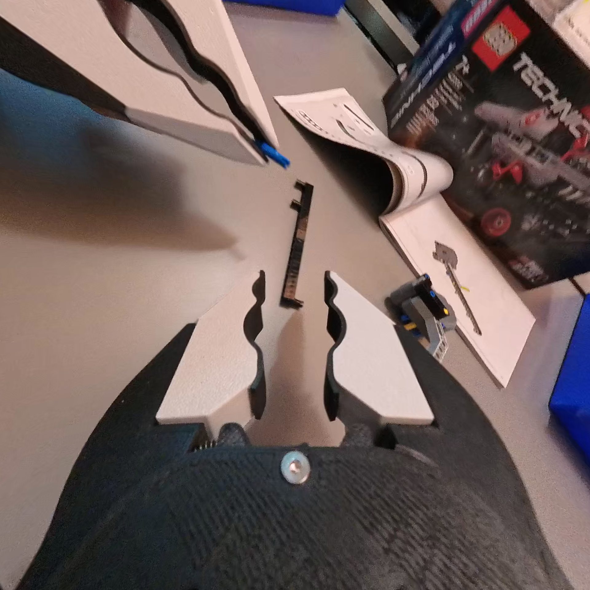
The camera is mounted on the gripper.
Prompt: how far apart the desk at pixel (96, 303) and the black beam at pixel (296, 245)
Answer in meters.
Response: 0.131 m

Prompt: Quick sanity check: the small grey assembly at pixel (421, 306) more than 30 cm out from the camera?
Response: Nope

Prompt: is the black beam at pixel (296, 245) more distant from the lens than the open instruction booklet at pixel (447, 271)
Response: Nope

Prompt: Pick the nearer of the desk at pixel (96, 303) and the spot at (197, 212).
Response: The desk at pixel (96, 303), I think.

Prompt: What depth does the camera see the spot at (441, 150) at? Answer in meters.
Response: Maybe 0.286 m.

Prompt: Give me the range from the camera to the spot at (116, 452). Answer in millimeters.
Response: Approximately 55 mm.

